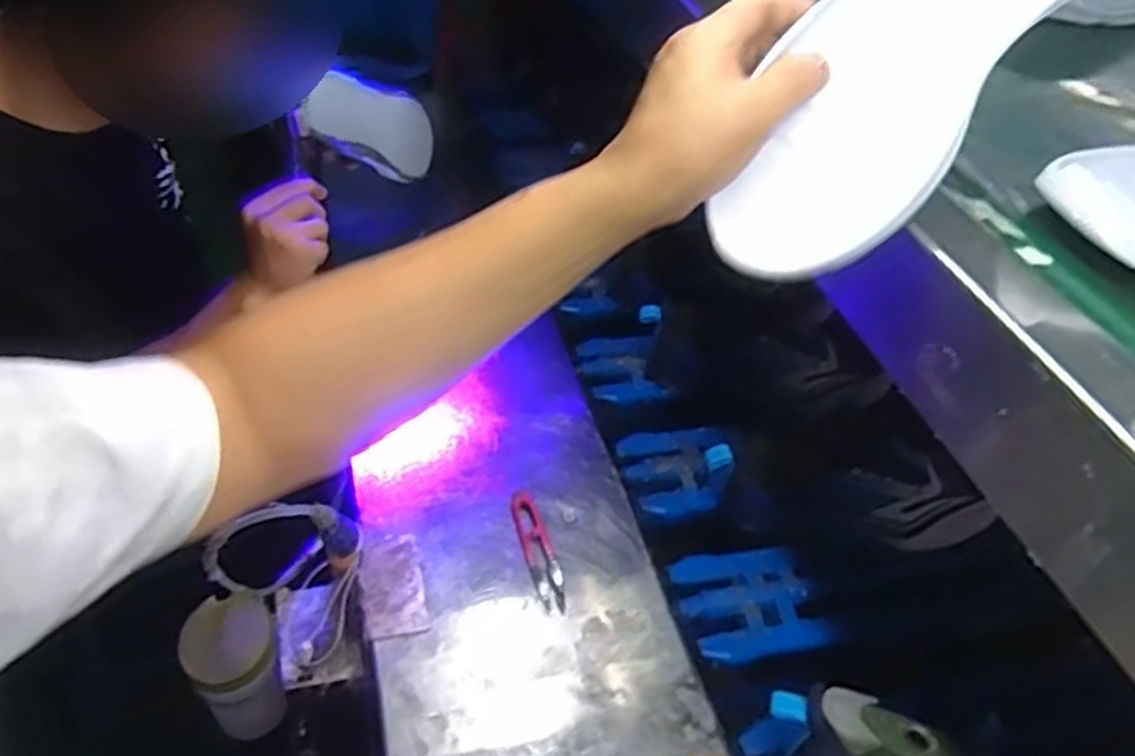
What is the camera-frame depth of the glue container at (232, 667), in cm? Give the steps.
Opposite edges: (239, 592), (239, 741)
Physical size across the view: about 12.7 cm
Size in the image = 741 - 592 = 149 px
Focal length: about 820 px
Depth = focal length * physical size / size in the image = 820 * 12.7 / 149 = 69.9 cm
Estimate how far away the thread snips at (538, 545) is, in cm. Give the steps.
Opposite edges: (519, 492), (559, 612)
Physical size across the view: about 10.5 cm
Size in the image = sqrt((559 - 519)^2 + (612 - 492)^2) = 126 px
Depth = focal length * physical size / size in the image = 820 * 10.5 / 126 = 68.3 cm
